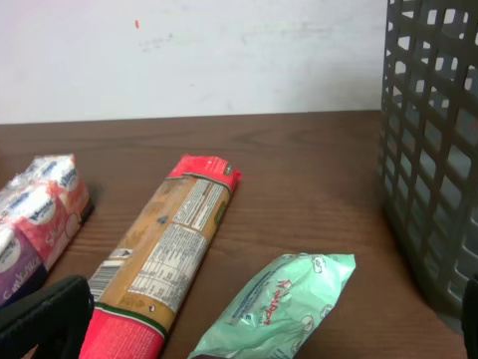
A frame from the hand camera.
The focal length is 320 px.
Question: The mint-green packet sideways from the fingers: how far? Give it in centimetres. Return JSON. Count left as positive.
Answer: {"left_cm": -2.6}

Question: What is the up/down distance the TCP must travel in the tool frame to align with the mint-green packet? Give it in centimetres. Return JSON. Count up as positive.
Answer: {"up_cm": -10.4}

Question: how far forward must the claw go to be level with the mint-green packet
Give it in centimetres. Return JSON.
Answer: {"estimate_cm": 9.3}

